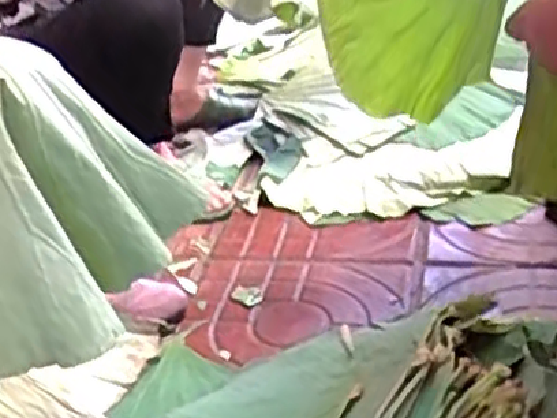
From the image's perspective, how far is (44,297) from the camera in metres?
0.726

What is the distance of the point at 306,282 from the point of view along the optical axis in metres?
1.262

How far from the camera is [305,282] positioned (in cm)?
126.2

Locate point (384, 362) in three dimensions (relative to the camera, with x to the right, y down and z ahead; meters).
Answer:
(0.096, 0.139, 0.820)

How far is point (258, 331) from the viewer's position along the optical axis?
45.95 inches

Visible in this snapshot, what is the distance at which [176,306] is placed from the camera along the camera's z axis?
3.960ft

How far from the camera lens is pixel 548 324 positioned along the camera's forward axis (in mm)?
1121

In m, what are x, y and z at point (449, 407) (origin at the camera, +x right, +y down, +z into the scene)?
(0.139, 0.161, 0.728)

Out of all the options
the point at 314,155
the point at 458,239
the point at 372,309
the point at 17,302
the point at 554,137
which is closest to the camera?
the point at 17,302

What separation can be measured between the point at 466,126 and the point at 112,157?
834 mm

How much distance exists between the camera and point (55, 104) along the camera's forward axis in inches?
30.77

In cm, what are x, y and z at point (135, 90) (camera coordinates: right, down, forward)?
(-22.0, -18.2, 142.1)

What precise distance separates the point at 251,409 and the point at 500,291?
1.452ft

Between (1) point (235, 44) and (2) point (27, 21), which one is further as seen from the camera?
(1) point (235, 44)

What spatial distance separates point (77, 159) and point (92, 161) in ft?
0.056

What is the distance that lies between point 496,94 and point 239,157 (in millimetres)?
463

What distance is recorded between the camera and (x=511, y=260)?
125.4cm

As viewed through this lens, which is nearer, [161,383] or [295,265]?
[161,383]

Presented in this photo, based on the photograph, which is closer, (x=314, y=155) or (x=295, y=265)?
(x=295, y=265)

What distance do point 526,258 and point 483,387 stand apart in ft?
1.754

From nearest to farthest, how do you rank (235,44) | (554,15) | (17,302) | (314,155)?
1. (17,302)
2. (554,15)
3. (314,155)
4. (235,44)

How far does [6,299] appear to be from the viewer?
71.9cm

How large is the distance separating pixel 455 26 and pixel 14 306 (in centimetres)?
58.8
